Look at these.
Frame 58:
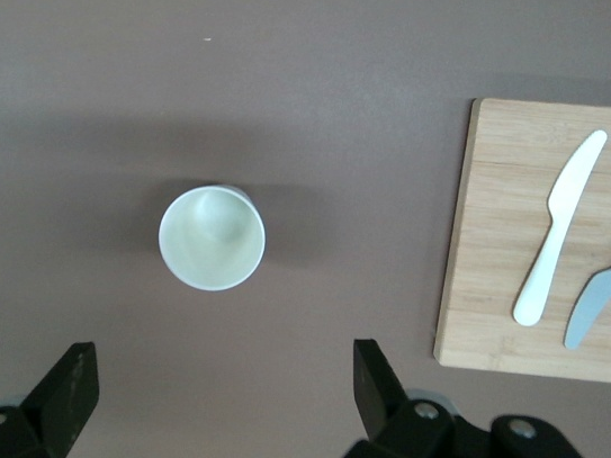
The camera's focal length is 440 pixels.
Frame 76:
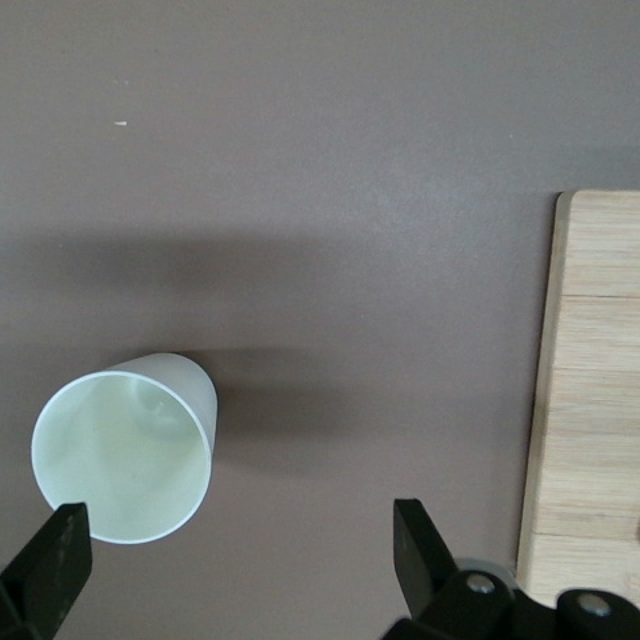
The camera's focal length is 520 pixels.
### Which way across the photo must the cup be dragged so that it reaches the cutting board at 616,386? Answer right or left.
right

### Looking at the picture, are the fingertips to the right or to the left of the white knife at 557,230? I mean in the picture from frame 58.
left

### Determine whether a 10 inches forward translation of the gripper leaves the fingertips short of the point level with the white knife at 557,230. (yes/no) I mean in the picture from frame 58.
no

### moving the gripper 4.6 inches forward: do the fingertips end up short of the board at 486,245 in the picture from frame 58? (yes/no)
yes

